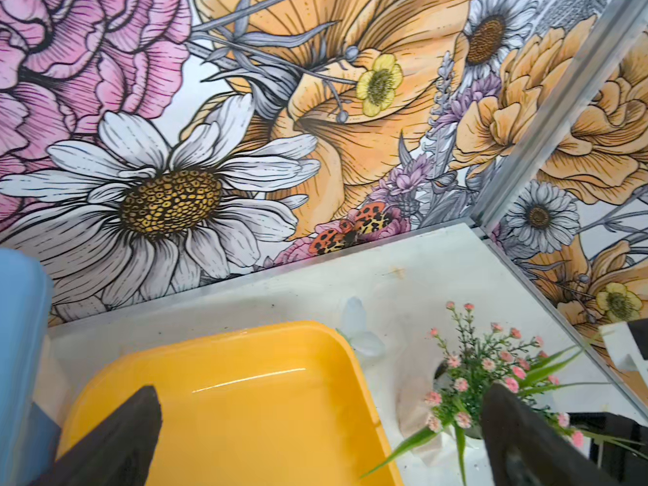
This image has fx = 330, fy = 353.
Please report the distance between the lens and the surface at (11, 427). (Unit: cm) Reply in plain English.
It's about 16.9 centimetres away.
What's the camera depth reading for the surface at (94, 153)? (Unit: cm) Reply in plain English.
It's 28.1 centimetres away.
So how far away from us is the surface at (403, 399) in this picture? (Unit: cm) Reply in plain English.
39.9 centimetres.
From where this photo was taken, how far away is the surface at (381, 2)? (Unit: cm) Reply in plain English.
The camera is 29.1 centimetres from the surface at (381, 2).
